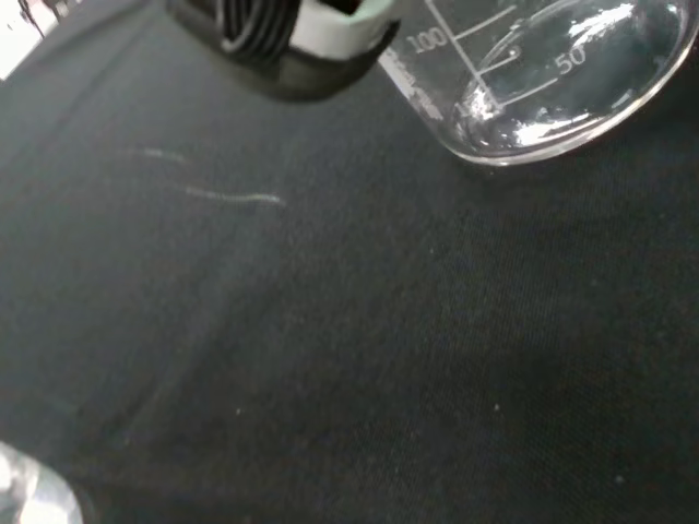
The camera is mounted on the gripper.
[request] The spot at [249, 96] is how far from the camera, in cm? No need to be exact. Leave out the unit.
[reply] 26
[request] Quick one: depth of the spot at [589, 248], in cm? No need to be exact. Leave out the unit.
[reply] 13
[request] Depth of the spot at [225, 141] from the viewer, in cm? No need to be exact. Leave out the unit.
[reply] 25
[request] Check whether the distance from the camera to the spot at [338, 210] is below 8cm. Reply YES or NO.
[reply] NO
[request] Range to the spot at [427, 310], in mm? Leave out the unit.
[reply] 139
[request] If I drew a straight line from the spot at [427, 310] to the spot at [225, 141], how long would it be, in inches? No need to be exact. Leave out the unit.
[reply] 5
